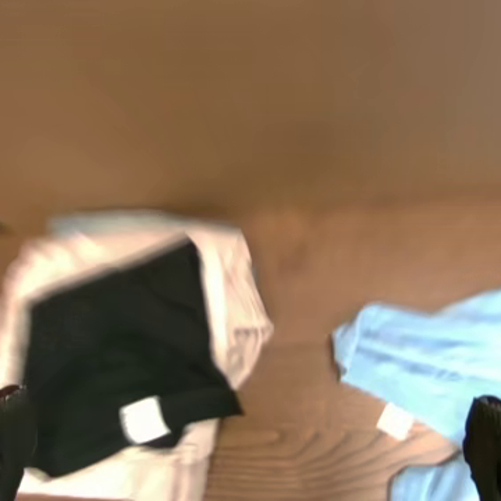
If the gripper needs to reach the small tag at 145,426, does it go left or right from the camera's viewpoint?
Left
Suppose you stand behind the camera facing the same way. Which shoulder, left or right, is the pale beige garment at 145,473 farther from?
Right
